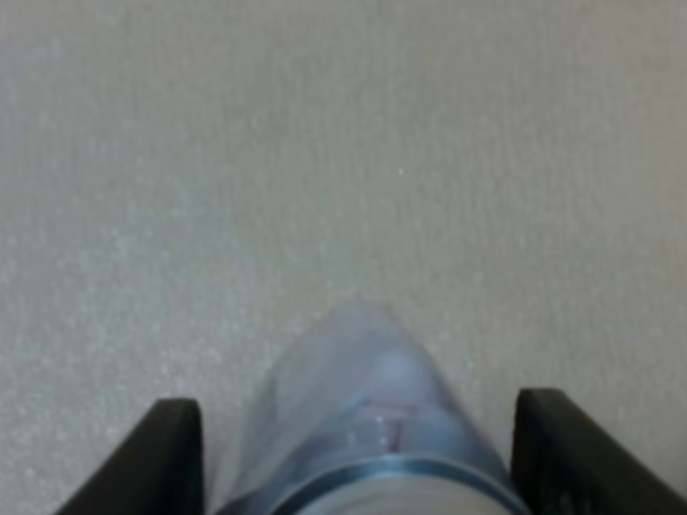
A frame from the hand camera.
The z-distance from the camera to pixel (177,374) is 18.0 cm.
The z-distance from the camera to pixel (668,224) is 18.1 cm.
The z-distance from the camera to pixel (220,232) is 17.7 cm.
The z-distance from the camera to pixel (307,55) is 17.3 cm.
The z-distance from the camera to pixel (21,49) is 17.0 cm.
